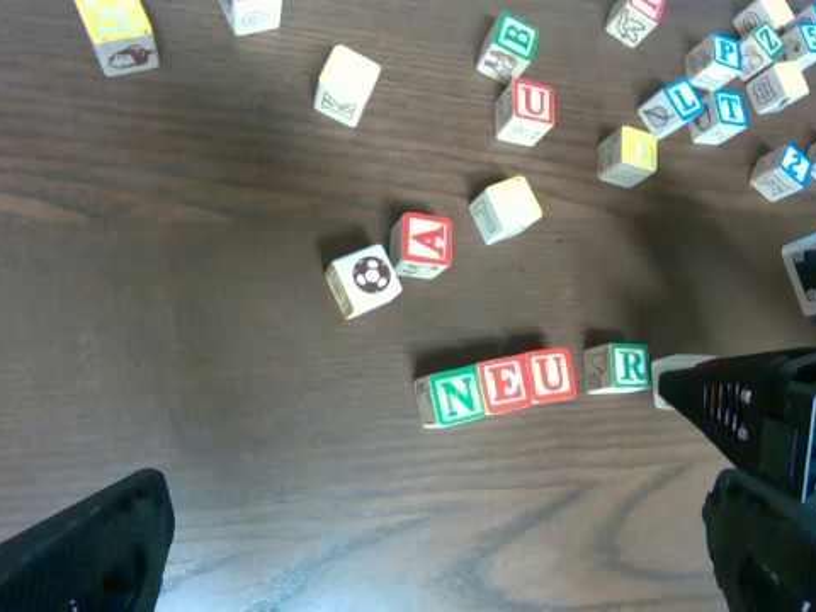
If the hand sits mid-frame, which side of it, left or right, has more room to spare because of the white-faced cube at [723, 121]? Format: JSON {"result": "left"}
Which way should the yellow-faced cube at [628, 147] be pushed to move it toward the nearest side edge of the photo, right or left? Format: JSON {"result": "right"}
